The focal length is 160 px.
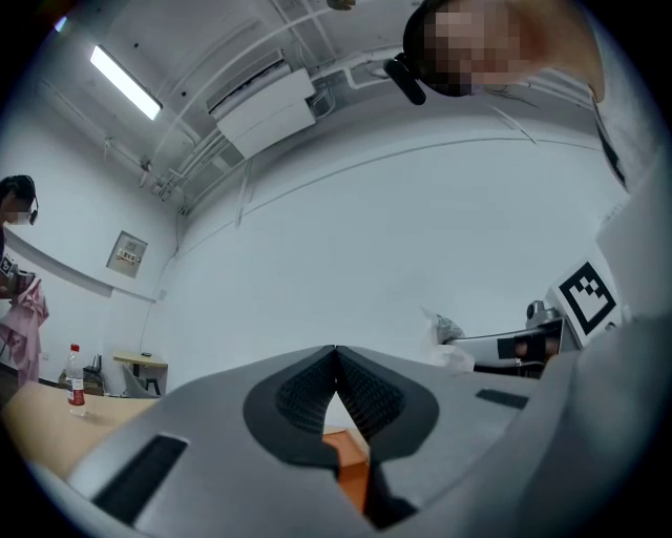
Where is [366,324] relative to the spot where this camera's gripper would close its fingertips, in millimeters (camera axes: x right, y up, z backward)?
(118, -168, -492)

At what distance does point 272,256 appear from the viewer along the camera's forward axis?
3.109ft

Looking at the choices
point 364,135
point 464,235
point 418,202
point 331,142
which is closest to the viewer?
point 464,235

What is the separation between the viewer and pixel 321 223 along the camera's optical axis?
89.6cm

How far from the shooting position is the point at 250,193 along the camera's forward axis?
1.53 metres

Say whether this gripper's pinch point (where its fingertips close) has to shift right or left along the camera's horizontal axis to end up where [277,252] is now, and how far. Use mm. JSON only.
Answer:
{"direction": "left", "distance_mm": 363}

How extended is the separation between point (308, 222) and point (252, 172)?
158.3 centimetres

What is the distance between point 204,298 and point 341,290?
4.027 feet

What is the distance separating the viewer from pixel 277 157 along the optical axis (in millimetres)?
1671

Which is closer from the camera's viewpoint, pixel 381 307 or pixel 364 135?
pixel 381 307

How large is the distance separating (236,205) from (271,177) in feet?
1.56

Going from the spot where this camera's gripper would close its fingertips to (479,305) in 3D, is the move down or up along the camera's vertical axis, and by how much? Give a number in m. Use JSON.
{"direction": "down", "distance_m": 0.084}

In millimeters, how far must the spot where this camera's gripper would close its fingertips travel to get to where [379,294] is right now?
549

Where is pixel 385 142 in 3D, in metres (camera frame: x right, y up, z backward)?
(0.398, 0.991, -1.024)

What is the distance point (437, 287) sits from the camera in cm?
55.0

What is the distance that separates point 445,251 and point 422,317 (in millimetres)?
293

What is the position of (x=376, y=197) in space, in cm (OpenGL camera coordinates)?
(22.9, 39.6, -82.3)

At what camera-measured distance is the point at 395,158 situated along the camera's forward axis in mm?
892

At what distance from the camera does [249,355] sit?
2.454 ft

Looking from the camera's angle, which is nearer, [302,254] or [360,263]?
[360,263]

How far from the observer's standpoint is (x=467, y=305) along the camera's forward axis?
1.576ft

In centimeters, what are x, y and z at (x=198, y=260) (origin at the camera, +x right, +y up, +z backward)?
(-148.4, 9.0, -142.0)

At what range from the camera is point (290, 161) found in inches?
58.07

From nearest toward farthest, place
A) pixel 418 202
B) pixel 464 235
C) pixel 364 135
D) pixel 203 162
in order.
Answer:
pixel 464 235, pixel 418 202, pixel 364 135, pixel 203 162

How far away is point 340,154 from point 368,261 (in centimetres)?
103.0

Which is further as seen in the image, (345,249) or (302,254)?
(302,254)

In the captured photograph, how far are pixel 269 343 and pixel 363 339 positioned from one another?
48.2 cm
